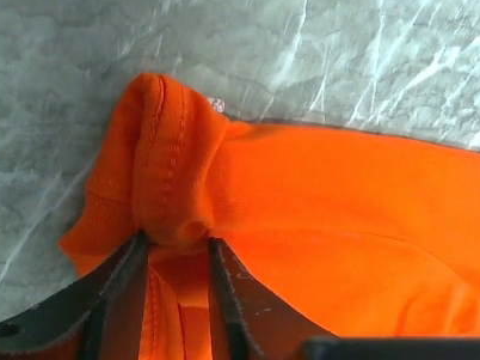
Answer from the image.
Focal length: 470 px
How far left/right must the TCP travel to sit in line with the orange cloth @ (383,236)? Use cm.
That's 8.7 cm right.
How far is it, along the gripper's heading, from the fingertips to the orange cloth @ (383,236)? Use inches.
Around 1.3 in to go.
